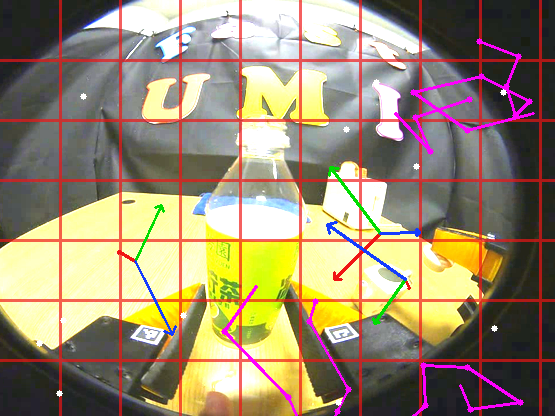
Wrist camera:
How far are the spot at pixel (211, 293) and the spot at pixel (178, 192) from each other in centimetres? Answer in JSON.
{"answer_cm": 61.6}
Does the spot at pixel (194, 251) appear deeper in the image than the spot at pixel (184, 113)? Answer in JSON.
{"answer": false}
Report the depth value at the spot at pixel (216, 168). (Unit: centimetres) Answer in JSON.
{"answer_cm": 60.8}
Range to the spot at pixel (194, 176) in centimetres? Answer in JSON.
{"answer_cm": 60.5}
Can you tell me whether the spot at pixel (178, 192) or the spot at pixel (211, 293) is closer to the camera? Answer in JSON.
{"answer": "spot at pixel (211, 293)"}
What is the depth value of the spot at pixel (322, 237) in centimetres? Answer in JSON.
{"answer_cm": 40.4}
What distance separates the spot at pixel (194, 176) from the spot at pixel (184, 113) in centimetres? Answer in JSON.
{"answer_cm": 28.5}
